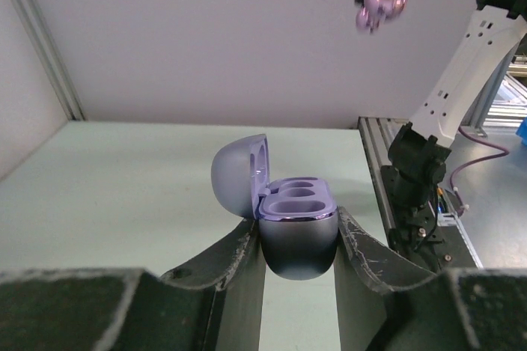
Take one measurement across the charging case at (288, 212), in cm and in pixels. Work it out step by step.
Physical span ≈ 5.4 cm
Edges: (233, 142), (330, 266)
Apparent span = √((330 - 233)² + (266 - 142)²) = 157 px
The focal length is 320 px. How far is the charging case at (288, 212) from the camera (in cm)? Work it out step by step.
Depth = focal length · physical span / apparent span = 320 · 5.4 / 157 = 11.0 cm
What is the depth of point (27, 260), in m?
0.469
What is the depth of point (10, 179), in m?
0.605
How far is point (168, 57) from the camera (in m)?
0.735
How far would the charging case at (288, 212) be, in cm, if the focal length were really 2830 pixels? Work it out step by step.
Depth = focal length · physical span / apparent span = 2830 · 5.4 / 157 = 97.3 cm
